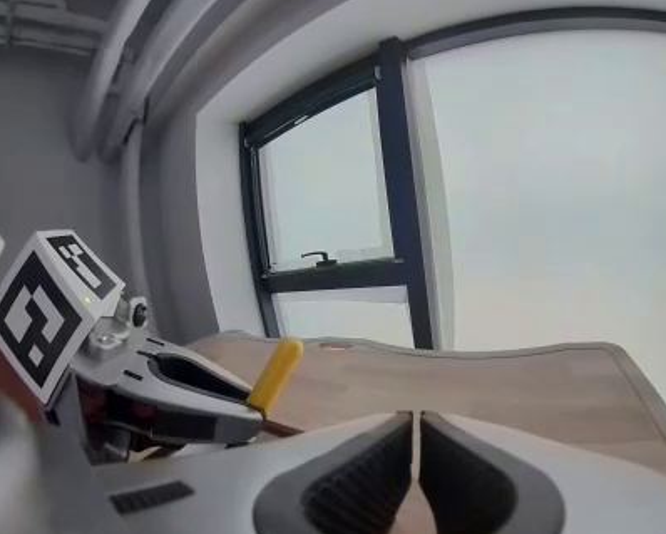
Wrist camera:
1. Guess how far pixel column 310, row 400 is from the lens. Report lengths in cm.
Roughly 43.2 centimeters.
2. Tell me how far into the scene pixel column 472, row 231 sits, measured from the camera. Report lengths in cm.
Somewhere near 78.7 centimeters.
3. Is pixel column 241, row 143 further back in the scene than pixel column 621, row 220?
yes
4. How far away does pixel column 583, row 325 sit from the point where this was shot (cm)?
Around 55.5 centimeters.
5. the camera and pixel column 482, row 59 more than 200 centimeters apart?
no
6. Can you measure pixel column 472, row 231 to pixel column 621, row 220 (cm)?
Roughly 51.8 centimeters in a straight line.
7. I'm wondering how far pixel column 482, row 59 is from pixel column 583, row 325. Report lengths in cm.
Roughly 104.3 centimeters.
8. What's the camera's distance to pixel column 501, row 240 (cm)?
It's roughly 72.4 centimeters from the lens.
